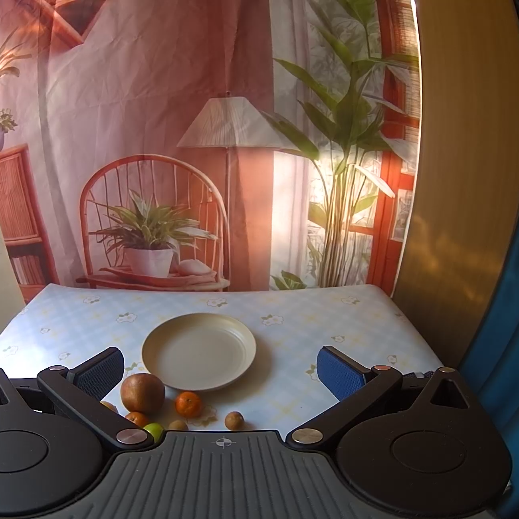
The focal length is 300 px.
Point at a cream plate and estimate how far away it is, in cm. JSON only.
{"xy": [195, 352], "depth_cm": 51.9}
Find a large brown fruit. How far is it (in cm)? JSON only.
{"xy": [141, 390], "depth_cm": 37.9}
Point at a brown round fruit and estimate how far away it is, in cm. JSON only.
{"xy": [234, 420], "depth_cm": 36.8}
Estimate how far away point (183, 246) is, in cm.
76.8
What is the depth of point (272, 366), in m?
0.485
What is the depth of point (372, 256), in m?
0.750
